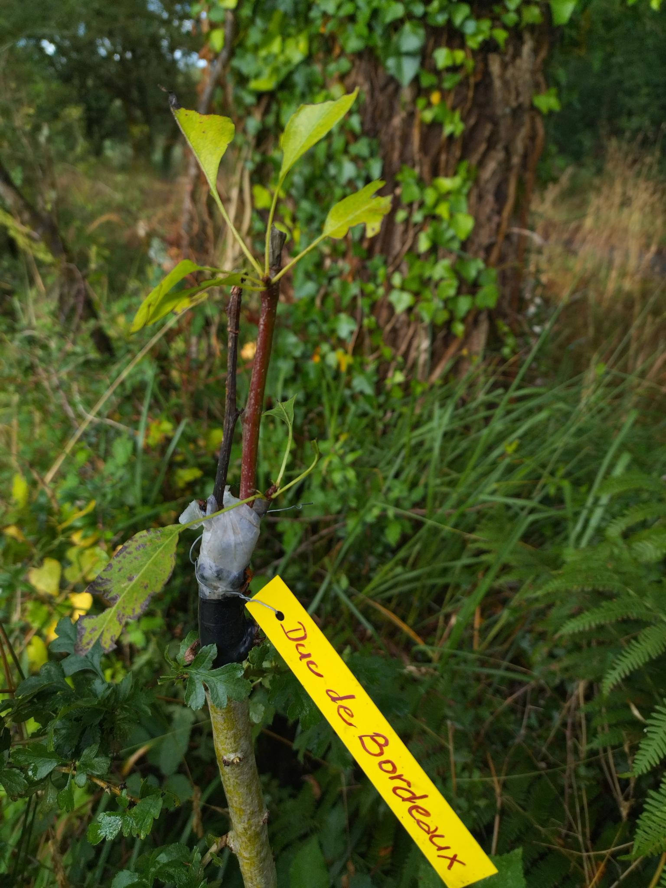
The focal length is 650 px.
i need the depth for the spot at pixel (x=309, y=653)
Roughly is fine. ~33 cm
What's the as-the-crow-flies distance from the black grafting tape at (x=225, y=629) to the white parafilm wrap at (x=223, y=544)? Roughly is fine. ~6 cm
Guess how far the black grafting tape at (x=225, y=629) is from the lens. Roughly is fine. ~32 cm
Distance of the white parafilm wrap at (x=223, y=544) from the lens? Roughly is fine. ~28 cm
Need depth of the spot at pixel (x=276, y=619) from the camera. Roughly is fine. ~32 cm
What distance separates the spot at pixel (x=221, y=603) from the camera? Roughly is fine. ~31 cm
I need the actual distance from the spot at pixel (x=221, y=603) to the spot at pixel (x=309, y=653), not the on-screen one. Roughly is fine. ~5 cm
